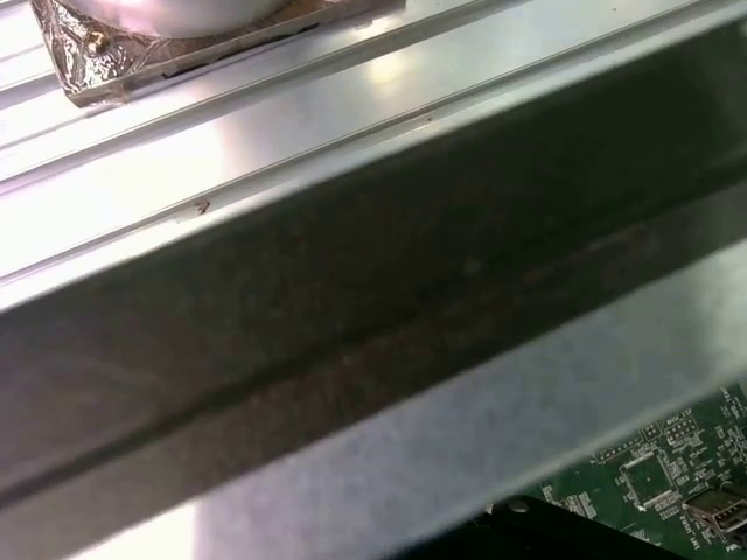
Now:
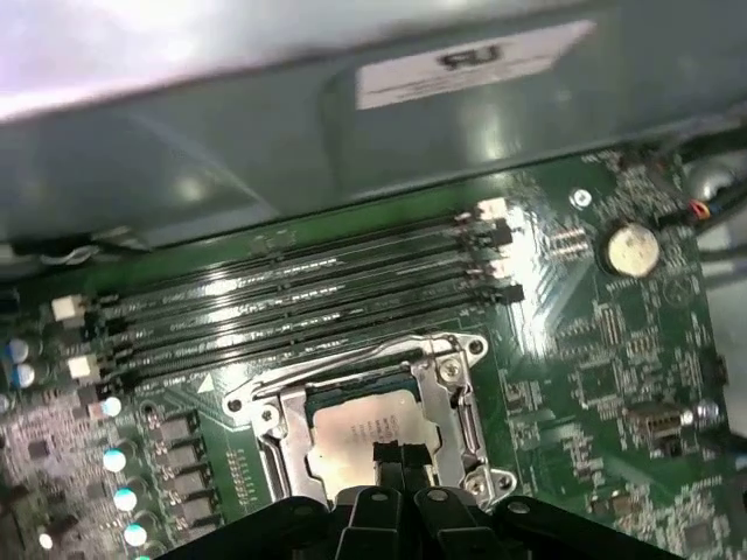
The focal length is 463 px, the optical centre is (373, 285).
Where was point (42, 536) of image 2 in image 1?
out of view
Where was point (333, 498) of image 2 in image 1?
out of view
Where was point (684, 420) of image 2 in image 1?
out of view
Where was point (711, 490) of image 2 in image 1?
out of view
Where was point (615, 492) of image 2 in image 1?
out of view
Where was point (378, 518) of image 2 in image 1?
on the gripper
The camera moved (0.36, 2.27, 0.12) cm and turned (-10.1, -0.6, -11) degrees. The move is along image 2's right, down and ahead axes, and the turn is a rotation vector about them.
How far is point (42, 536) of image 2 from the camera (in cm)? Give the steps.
In image 1: out of view, so can't triangulate
Depth ≈ 16.4 cm
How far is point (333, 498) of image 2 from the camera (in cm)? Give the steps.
In image 1: out of view, so can't triangulate
Depth ≈ 17.5 cm
